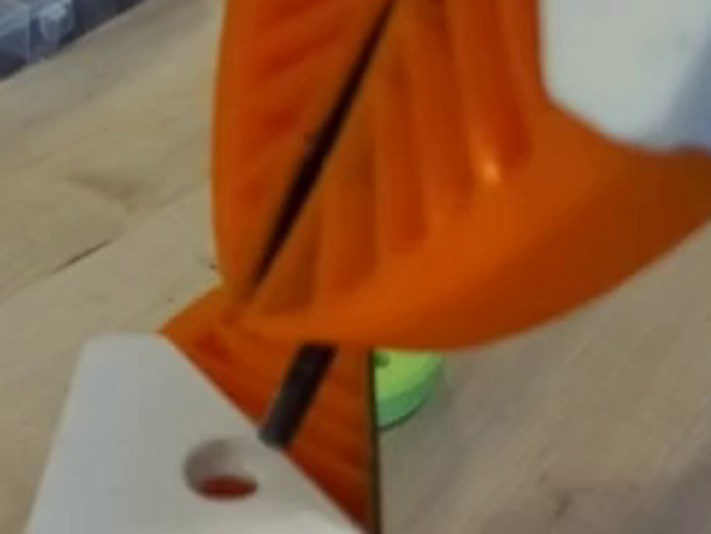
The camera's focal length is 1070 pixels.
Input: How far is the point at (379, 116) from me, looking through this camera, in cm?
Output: Approximately 13.6 cm
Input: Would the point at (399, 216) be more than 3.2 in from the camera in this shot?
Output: Yep
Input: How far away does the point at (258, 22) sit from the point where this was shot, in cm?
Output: Approximately 16.2 cm
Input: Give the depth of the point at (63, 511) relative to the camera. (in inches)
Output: Approximately 4.7 in
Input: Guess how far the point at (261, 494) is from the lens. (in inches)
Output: Approximately 4.8 in
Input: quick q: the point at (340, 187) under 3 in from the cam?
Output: Nope
